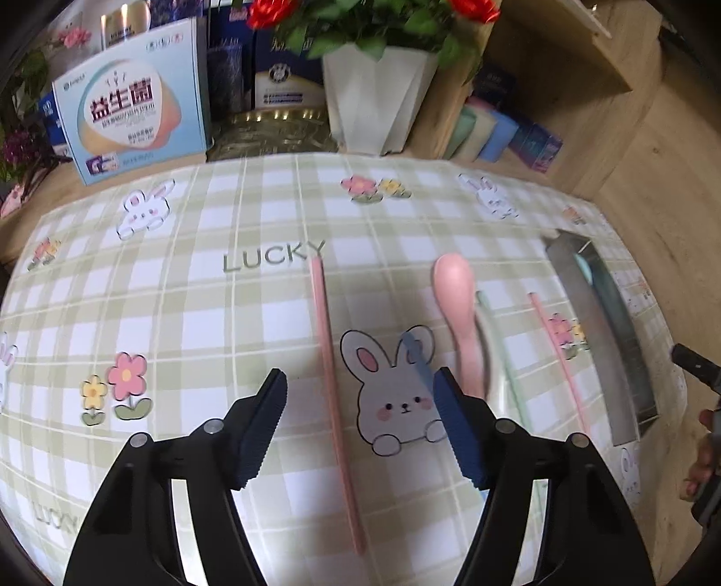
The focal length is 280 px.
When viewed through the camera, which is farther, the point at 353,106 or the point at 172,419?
the point at 353,106

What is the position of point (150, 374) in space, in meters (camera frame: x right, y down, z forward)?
(-0.153, 0.055, 0.156)

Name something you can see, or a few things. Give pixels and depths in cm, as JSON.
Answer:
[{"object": "pink spoon", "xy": [458, 312], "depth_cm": 21.9}, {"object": "desk", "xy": [188, 316], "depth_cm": 18.7}, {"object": "pale green chopstick", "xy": [512, 377], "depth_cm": 20.7}, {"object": "long pink chopstick", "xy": [331, 392], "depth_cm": 17.9}]

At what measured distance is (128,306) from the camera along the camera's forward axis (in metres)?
0.178

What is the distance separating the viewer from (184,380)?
16.2cm

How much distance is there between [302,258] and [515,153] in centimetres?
68.0

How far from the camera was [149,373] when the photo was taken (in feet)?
0.514

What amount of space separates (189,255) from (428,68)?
35.8cm

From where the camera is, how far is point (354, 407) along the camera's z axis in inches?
6.94

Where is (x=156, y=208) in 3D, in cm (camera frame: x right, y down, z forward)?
(-23.0, -10.4, 24.1)

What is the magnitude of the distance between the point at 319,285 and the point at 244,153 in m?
0.288

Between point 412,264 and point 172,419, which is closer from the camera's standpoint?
point 172,419

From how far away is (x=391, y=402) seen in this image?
18.2 cm

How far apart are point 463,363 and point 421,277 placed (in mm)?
89

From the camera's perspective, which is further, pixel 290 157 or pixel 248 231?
pixel 290 157

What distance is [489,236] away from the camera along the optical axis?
0.991ft

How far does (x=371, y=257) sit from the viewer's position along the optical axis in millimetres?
249

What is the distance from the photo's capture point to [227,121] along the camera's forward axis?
412 mm
